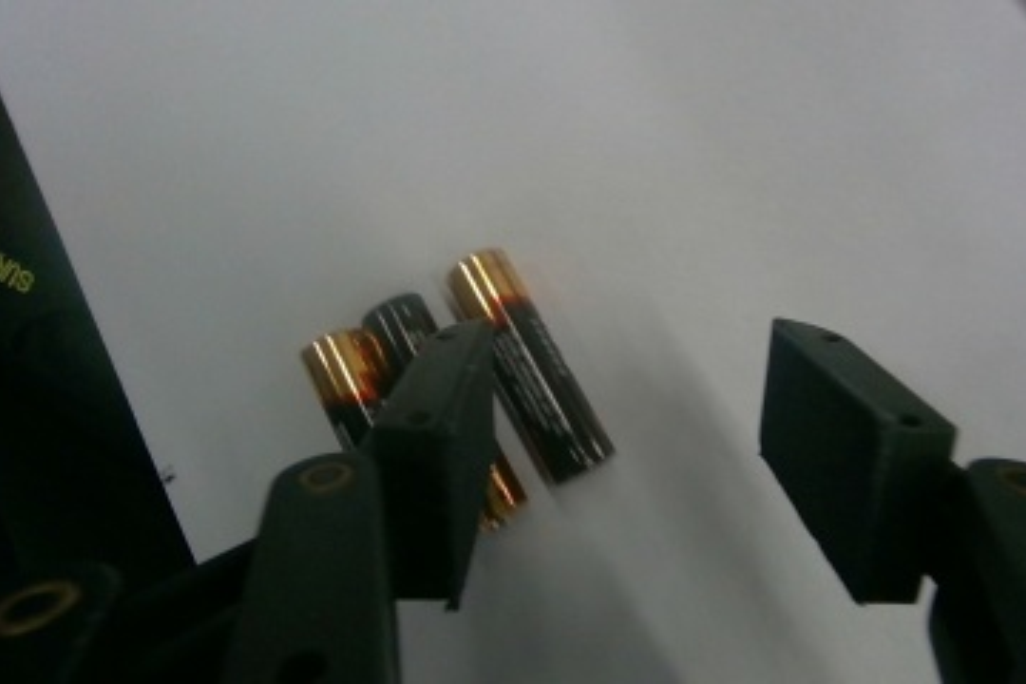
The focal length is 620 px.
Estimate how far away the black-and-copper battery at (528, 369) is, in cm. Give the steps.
True size ≈ 5.2 cm
Endpoints: (467, 256), (584, 472)
Size in the image = √((584 - 467)² + (472 - 256)²) = 246 px
Depth = focal length × true size / size in the image = 620 × 5.2 / 246 = 13.1 cm
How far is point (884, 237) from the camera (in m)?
0.137
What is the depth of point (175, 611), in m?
0.060
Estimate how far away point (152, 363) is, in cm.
14.0
